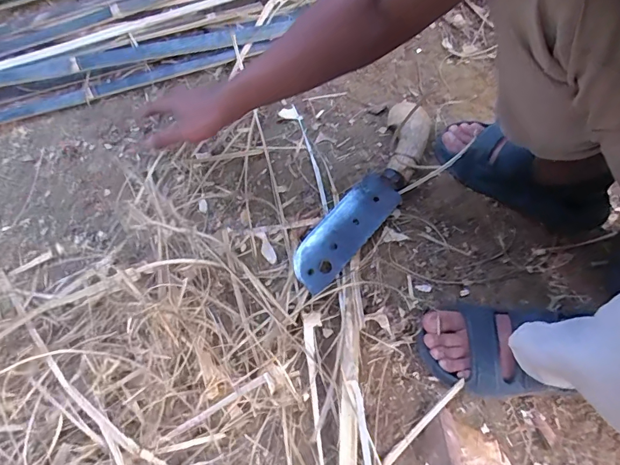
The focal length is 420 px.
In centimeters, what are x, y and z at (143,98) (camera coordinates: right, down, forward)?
(-30.6, -24.6, 76.4)

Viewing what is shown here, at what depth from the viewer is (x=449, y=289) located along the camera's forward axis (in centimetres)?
61.0

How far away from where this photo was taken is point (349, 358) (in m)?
0.542

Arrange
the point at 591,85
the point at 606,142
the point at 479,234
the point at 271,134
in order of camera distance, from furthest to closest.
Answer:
the point at 271,134, the point at 479,234, the point at 606,142, the point at 591,85

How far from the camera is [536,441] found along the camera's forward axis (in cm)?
52.9

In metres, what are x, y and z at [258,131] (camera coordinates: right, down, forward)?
(-0.090, -0.174, 0.719)

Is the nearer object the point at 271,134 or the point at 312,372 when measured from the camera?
the point at 312,372

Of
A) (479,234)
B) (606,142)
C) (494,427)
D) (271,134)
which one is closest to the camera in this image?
(606,142)

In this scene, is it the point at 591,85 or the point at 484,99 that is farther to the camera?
the point at 484,99

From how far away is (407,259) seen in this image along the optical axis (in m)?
0.633

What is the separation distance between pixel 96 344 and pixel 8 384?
4.62 inches

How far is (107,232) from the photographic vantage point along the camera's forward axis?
64.5cm

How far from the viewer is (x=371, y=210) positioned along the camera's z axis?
64.0 cm

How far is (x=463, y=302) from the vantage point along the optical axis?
600 millimetres

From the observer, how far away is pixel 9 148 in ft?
2.335

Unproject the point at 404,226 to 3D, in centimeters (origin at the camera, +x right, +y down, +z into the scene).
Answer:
(14.8, -0.9, 65.0)

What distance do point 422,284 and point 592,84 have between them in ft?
1.181

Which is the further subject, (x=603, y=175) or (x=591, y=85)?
(x=603, y=175)

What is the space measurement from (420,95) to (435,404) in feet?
1.733

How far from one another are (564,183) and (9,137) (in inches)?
35.27

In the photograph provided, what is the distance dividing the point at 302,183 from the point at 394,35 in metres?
0.288

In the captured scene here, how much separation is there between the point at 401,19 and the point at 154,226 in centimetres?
38.3

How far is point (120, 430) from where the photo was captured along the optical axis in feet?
1.577
